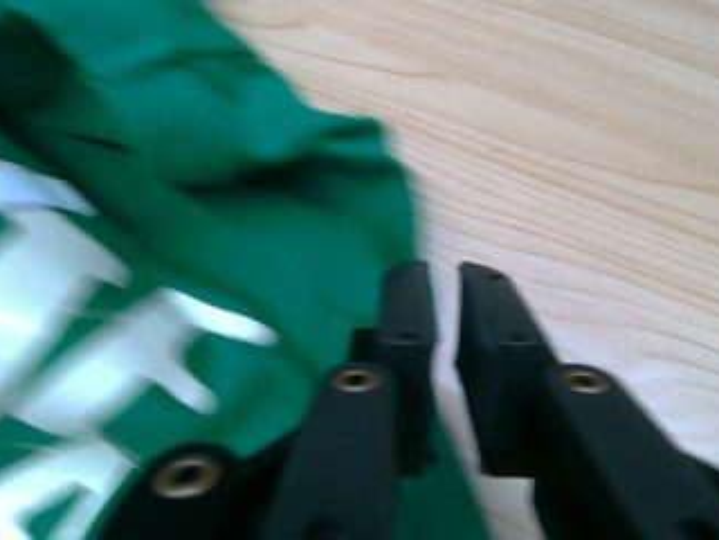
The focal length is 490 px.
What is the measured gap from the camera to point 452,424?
0.337 ft

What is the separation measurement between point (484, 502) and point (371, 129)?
0.121 m

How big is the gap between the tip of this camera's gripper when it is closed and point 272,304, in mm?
43

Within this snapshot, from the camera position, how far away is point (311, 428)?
0.196 feet

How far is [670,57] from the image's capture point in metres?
0.182

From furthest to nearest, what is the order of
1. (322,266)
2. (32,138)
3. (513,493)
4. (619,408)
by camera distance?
1. (32,138)
2. (322,266)
3. (513,493)
4. (619,408)

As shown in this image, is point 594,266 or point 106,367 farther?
point 594,266

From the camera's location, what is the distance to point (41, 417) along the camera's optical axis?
0.104m

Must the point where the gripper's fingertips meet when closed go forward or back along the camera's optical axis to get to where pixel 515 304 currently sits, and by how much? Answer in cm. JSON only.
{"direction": "back", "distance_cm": 2.7}

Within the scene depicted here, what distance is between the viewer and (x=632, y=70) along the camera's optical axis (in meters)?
0.180

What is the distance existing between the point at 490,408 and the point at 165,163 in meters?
0.122

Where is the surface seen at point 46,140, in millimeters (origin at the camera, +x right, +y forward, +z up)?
(-101, 166, 42)

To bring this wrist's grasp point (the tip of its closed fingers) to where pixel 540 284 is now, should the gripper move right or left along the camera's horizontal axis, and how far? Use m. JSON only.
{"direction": "right", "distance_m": 0.034}

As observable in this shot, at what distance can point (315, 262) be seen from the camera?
0.139 metres

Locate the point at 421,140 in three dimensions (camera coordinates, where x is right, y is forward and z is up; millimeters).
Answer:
(22, 168, 45)

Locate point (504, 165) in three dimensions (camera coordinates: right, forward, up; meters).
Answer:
(0.049, 0.160, 0.035)

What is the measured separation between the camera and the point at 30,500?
9.6 cm

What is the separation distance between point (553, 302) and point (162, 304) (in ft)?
0.338

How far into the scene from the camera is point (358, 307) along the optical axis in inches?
5.01

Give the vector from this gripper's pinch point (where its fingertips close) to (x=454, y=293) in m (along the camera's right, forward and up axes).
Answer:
(0.007, 0.016, 0.000)

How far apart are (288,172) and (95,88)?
69 millimetres

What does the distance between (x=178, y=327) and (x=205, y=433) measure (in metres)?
0.029

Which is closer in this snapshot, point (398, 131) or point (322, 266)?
point (322, 266)

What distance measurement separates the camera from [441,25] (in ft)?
0.654

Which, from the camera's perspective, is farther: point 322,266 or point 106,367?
point 322,266

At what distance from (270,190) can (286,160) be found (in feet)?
0.035

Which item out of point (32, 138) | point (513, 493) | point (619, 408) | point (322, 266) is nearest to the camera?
point (619, 408)
